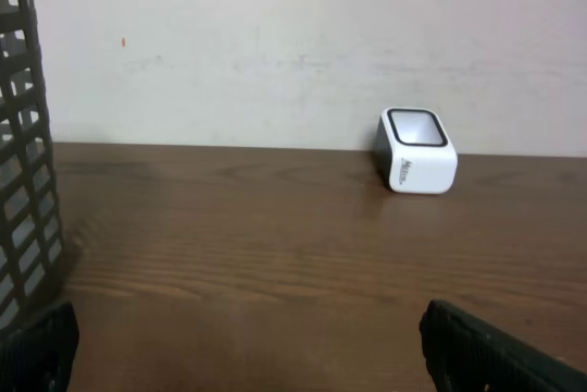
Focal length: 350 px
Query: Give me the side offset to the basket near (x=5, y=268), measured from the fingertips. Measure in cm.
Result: left 15.7
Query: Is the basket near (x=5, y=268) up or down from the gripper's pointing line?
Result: down
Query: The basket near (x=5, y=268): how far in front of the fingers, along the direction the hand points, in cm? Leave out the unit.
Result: 11.4
